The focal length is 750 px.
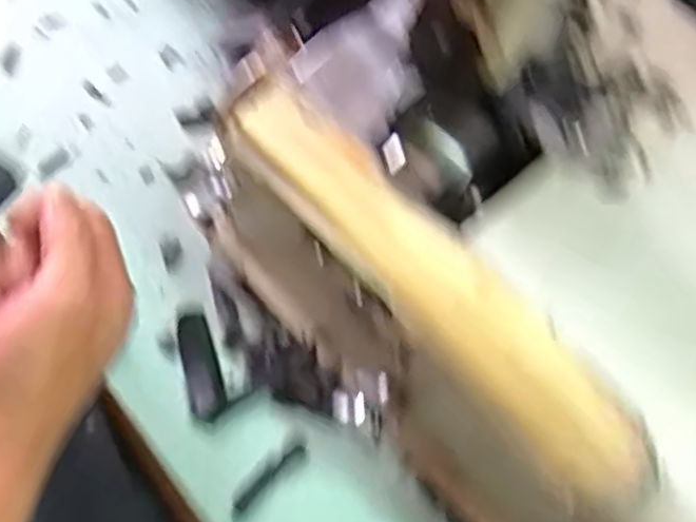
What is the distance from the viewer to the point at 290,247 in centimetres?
43.7

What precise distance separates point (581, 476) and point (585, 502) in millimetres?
11

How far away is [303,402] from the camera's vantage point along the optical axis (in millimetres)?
449

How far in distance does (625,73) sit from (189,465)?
1.037 ft

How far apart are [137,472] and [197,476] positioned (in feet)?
0.144

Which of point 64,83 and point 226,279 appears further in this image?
point 64,83

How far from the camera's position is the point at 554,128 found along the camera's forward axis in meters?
0.361

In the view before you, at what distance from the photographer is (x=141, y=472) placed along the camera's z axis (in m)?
0.448

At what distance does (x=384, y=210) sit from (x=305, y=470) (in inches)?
6.87

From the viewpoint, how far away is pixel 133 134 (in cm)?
51.5

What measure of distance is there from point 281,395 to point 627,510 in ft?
0.696

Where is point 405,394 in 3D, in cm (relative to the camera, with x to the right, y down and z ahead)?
(3.1, 7.3, 41.3)

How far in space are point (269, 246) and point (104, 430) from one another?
0.149m

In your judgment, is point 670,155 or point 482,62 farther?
point 670,155

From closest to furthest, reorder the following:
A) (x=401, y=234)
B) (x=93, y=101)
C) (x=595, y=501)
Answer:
1. (x=595, y=501)
2. (x=401, y=234)
3. (x=93, y=101)

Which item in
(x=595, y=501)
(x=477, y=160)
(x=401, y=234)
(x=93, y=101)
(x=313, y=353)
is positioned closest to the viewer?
(x=595, y=501)

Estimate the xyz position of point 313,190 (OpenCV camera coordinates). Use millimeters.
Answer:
(-16, -33, 356)

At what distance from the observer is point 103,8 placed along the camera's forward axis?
55.1cm

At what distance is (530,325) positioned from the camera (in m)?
0.323

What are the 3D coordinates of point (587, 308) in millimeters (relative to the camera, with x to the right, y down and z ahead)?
(103, 20, 326)

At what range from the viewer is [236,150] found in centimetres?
37.4

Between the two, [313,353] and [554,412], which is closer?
[554,412]

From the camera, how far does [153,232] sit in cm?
49.2
